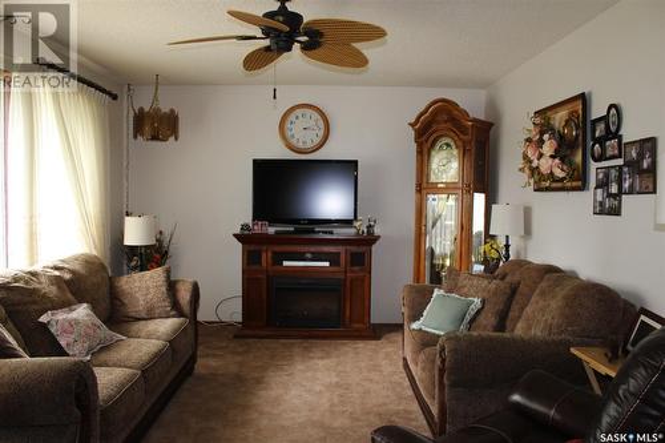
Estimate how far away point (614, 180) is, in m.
3.029
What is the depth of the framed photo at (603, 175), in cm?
317.0
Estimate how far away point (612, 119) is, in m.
3.055
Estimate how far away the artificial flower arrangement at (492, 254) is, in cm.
442.6
